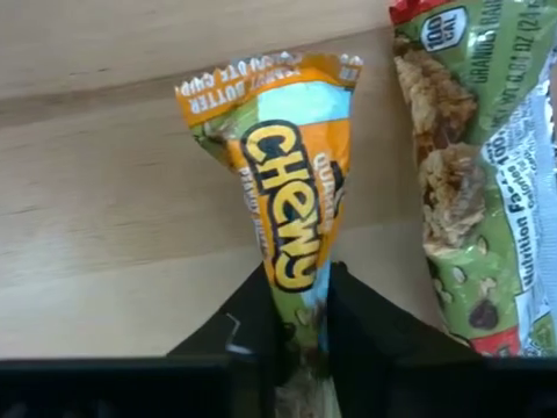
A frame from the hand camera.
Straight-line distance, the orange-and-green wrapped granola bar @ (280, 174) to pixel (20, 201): 7.5 centimeters.
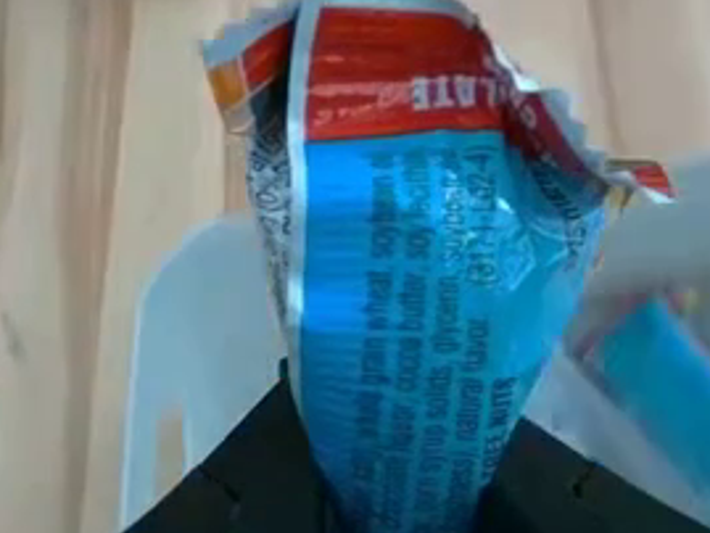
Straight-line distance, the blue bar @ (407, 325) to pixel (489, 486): 1.8 centimeters.
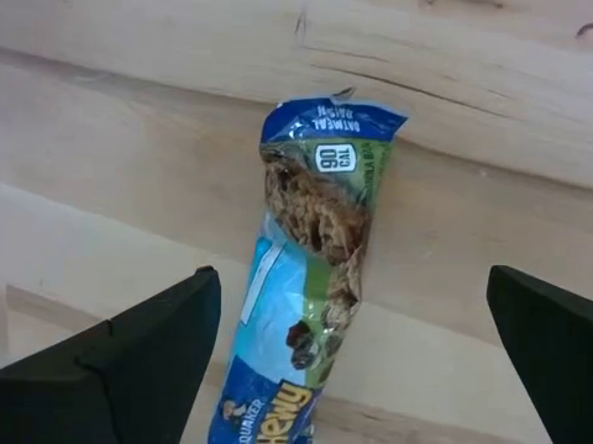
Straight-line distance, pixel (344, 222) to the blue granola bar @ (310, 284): 2.2 centimeters.
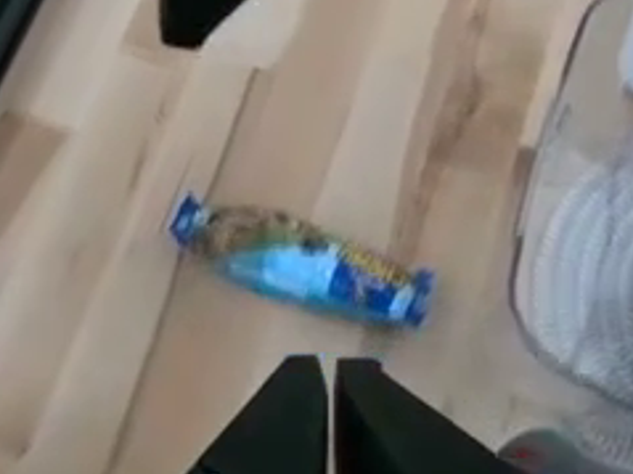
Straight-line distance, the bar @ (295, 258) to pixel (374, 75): 11.8 centimeters.
